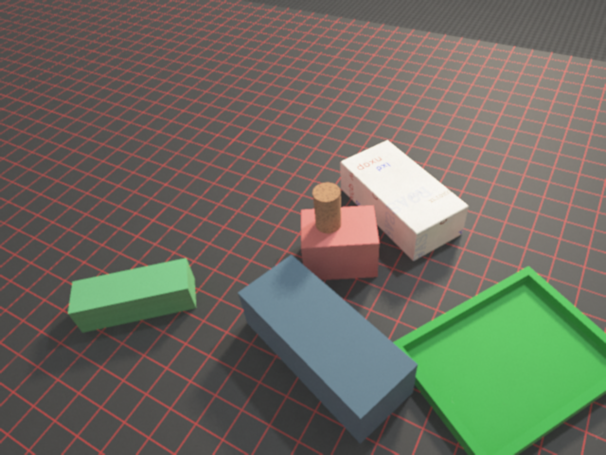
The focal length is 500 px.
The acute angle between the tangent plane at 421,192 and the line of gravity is 90 deg.
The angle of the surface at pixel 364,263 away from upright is 0 deg.
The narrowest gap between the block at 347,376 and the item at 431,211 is 9.0 centimeters.
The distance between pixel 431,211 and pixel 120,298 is 26.4 centimeters.
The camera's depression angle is 47 deg.
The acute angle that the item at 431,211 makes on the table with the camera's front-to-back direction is 26 deg.
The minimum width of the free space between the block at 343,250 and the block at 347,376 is 0.9 centimeters.
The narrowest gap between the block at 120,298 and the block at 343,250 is 9.5 centimeters.
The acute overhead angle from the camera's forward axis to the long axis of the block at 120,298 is 83 deg.
